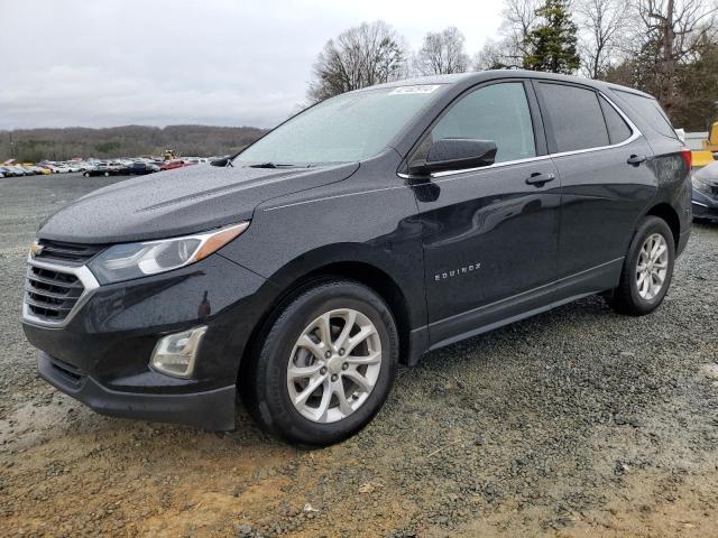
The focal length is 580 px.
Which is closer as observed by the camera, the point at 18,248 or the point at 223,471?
the point at 223,471

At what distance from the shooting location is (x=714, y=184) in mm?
8422

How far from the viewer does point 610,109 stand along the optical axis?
4.21 meters

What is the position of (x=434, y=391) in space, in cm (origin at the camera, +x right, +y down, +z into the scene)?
(43, 69, 328)

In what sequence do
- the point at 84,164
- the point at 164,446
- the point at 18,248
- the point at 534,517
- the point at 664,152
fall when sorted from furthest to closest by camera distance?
the point at 84,164, the point at 18,248, the point at 664,152, the point at 164,446, the point at 534,517

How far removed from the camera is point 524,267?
338cm

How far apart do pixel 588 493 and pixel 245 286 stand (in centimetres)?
160

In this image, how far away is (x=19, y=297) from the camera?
5.59 metres

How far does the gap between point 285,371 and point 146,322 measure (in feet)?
1.98

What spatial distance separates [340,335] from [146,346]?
83 centimetres

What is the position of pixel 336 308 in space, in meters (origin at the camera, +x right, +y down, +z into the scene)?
(-0.10, 0.18, 2.61)

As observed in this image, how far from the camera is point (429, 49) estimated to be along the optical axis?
68875 mm

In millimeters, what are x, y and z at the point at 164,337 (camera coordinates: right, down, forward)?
(-757, 268, 2271)

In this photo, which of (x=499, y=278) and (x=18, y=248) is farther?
(x=18, y=248)

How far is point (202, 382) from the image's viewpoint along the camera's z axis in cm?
234

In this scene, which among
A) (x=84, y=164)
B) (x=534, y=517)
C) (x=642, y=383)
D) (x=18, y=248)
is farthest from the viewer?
(x=84, y=164)

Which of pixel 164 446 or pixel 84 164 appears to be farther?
pixel 84 164

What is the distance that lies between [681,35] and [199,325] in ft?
142

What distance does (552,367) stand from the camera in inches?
140

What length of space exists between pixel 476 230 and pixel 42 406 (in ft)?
8.45

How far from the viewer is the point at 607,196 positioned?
3873 millimetres

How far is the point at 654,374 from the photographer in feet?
11.1

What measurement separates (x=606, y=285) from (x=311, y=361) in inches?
96.5
